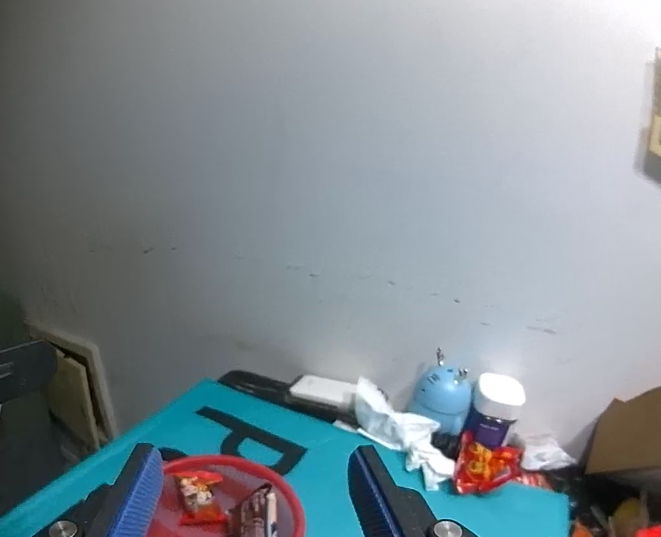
Q1. Estimate how far from the lens point column 84, row 44 is. In centimeters, please.
A1. Maybe 63.6 cm.

Q2. Estimate how far from the lens point column 352, row 428 is. In centimeters, please.
A2. Maybe 51.8 cm.

Q3. Estimate how far from the lens point column 147, row 355 is. In centimeters, please.
A3. Maybe 77.7 cm.

Q4. Estimate how far from the lens point column 488, row 393 is. In centimeters, please.
A4. Maybe 46.7 cm.

Q5. Estimate how far from the lens point column 208, row 300 is. In centimeters, please.
A5. Maybe 67.4 cm.

Q6. Estimate how far from the lens point column 407, row 417 is. In centimeters, please.
A6. Maybe 48.2 cm.

Q7. Need depth of point column 540, row 285 from the camera. In centimeters, please.
A7. About 46.9 cm from the camera.

